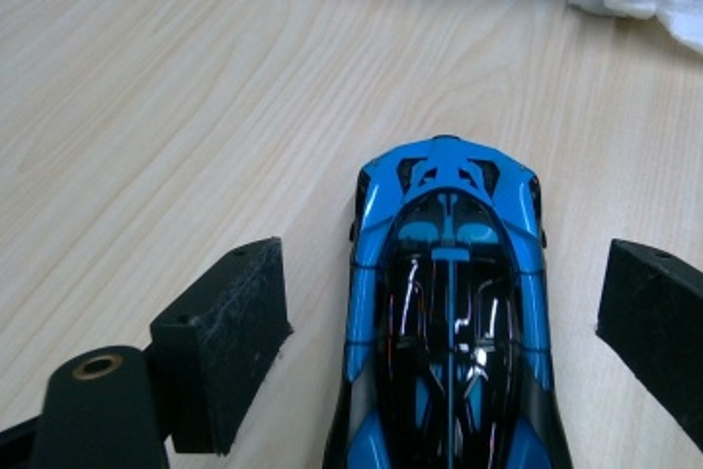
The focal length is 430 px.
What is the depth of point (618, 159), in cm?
18.6
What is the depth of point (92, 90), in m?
0.22
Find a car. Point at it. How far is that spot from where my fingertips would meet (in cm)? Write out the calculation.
Where the fingertips would meet: pixel (442, 262), depth ≈ 11.4 cm
Car: pixel (448, 405), depth ≈ 11.4 cm
Ahead = object depth − fingertip depth = 11.4 − 11.4 = 0.0 cm
Right of the fingertips ≈ 0.2 cm
Down from the fingertips ≈ 3.8 cm
Distance = √(ahead² + right² + down²) = √(0.0² + 0.2² + 3.8²) = 3.8 cm
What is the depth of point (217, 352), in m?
0.07
